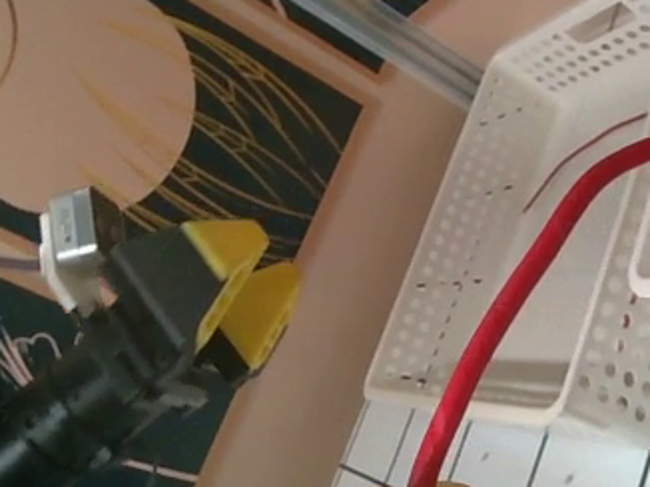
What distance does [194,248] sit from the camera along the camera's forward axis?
372 millimetres

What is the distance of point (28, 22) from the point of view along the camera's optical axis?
814 mm

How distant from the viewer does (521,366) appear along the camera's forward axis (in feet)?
1.941

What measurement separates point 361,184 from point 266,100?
14.6 cm

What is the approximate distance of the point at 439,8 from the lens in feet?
2.893

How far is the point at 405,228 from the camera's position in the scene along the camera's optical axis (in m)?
0.936

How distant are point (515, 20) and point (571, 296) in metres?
0.388

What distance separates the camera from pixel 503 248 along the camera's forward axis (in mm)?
689

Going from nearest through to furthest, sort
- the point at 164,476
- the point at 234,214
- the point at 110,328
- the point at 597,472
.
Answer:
the point at 110,328 → the point at 597,472 → the point at 164,476 → the point at 234,214

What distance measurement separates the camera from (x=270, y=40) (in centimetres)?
90.7

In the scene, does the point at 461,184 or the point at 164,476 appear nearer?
the point at 461,184

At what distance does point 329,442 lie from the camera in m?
0.875

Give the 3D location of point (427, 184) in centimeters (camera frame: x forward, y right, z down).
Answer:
(95.2, 12.6, -7.2)

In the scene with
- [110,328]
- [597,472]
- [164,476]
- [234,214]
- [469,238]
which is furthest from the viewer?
[234,214]

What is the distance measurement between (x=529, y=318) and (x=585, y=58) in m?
0.226

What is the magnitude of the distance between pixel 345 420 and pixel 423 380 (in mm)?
257

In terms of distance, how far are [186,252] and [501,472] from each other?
313 millimetres

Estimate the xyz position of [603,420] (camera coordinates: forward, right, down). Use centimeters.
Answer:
(42.0, 15.3, 9.7)

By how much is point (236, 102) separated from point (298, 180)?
0.359 ft

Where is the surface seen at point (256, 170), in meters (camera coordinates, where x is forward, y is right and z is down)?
(0.886, -0.075, -0.081)

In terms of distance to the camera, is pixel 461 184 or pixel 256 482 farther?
pixel 256 482

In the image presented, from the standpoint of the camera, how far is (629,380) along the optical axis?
17.02 inches
